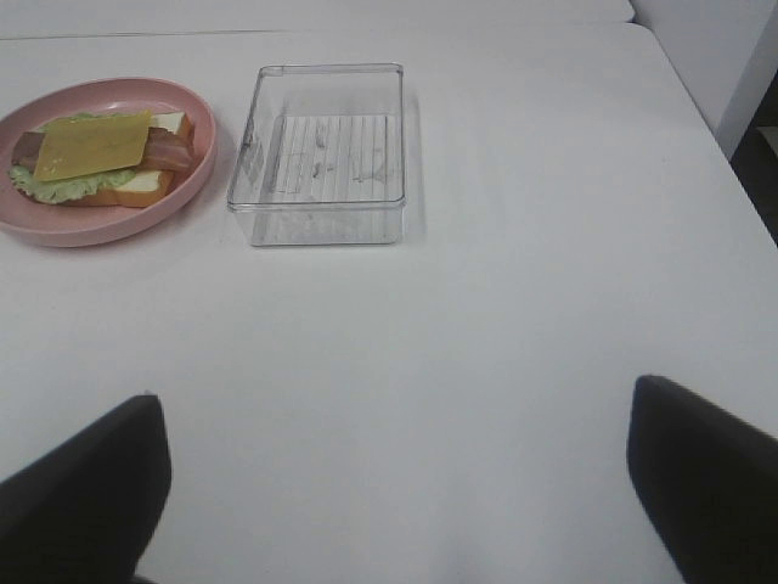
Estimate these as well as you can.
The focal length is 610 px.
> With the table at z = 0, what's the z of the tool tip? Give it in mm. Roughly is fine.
237 millimetres
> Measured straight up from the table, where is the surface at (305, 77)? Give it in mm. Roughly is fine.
32 millimetres
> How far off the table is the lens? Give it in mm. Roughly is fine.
349 millimetres
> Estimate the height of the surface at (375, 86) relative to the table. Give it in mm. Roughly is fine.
24 millimetres
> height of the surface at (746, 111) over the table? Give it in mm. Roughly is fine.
24 millimetres
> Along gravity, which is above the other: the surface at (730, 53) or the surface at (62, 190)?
the surface at (730, 53)
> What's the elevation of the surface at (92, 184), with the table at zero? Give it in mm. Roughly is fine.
28 millimetres
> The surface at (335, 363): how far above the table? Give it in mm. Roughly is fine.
0 millimetres
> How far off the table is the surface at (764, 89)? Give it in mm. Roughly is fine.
46 millimetres
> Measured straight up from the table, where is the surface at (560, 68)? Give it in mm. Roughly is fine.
0 millimetres
